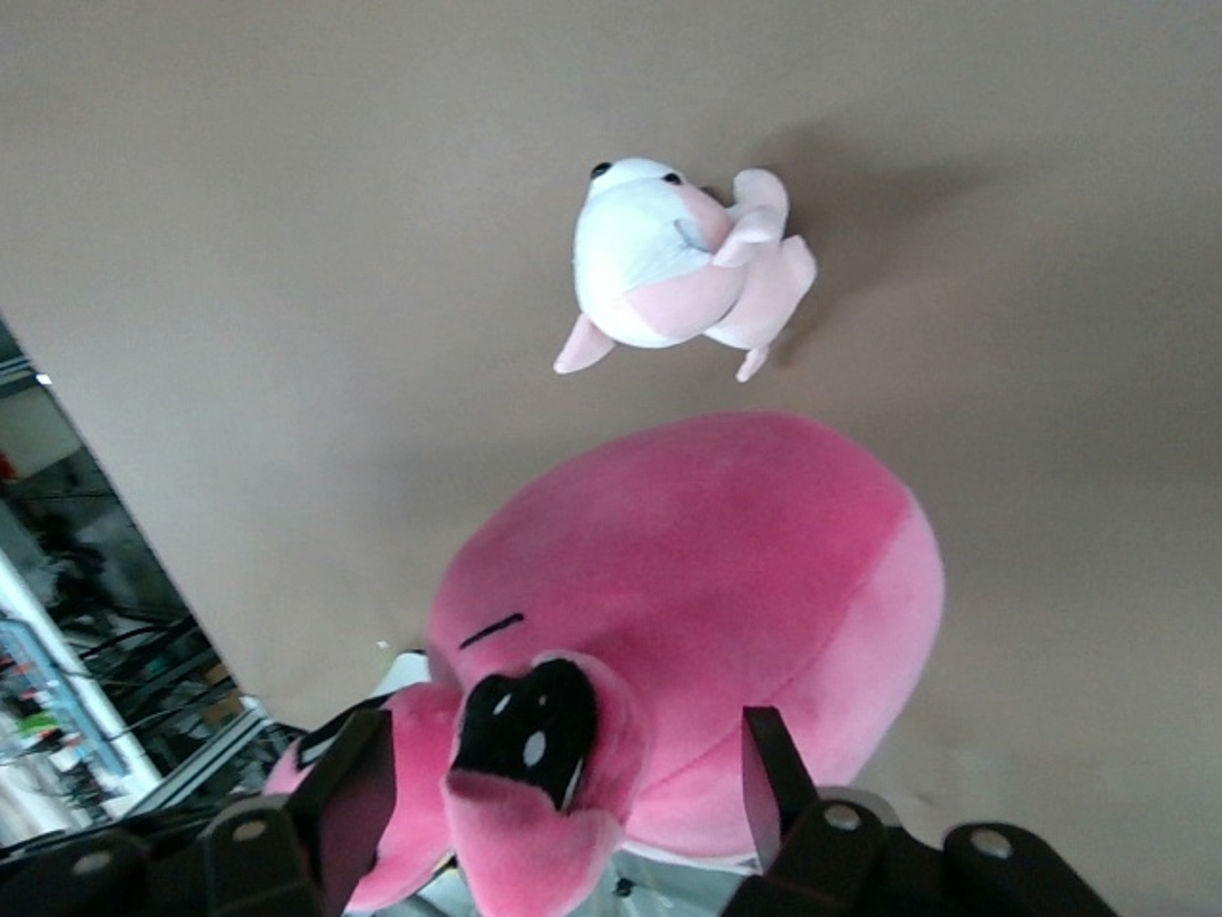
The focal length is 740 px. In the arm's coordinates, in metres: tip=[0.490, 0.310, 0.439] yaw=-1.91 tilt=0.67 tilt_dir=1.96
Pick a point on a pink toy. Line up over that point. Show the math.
Pink toy: pixel (715, 564)
Where the gripper would land: (566, 730)
Offset right in the picture ≈ 0.015 m
Offset up in the picture ≈ 0.021 m
Picture right, in the arm's axes = (cos(yaw), sin(yaw)) = (cos(-1.91), sin(-1.91)) = (-0.333, -0.943)
Picture up, in the arm's axes = (-sin(yaw), cos(yaw)) = (0.943, -0.333)
Move = offset right · picture right + offset up · picture up = 0.015 · (-0.333, -0.943) + 0.021 · (0.943, -0.333) = (0.015, -0.021) m
New position = tip + move = (0.490, 0.310) + (0.015, -0.021) = (0.505, 0.289) m
Length of the move = √(0.015² + (-0.021)²) = 0.026 m
Lined up already (within 0.02 m)? 0.026 ≥ 0.02, so no
